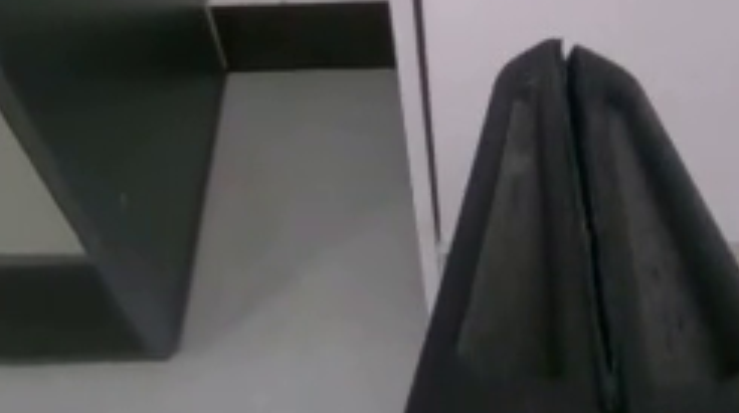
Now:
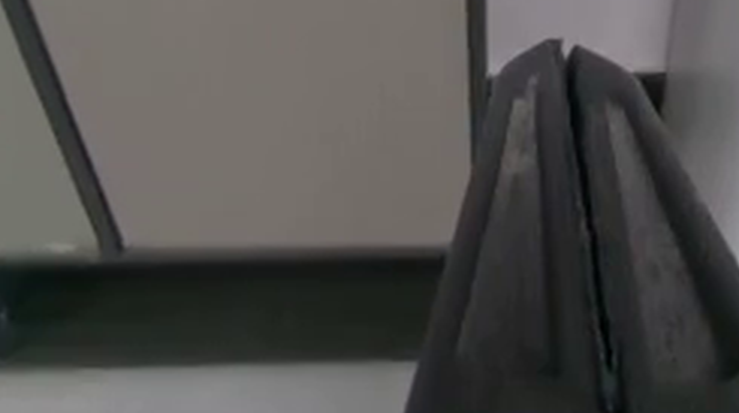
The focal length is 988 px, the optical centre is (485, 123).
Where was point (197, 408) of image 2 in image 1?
out of view
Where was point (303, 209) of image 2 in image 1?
out of view
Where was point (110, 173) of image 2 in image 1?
out of view
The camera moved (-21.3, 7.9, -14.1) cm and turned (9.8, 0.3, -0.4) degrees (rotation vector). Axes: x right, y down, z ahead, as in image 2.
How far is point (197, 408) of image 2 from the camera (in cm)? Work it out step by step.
Match in image 1: out of view, so can't triangulate
Depth by eye ≈ 71.0 cm
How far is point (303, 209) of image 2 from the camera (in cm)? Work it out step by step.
Match in image 1: out of view, so can't triangulate
Depth by eye ≈ 62.5 cm
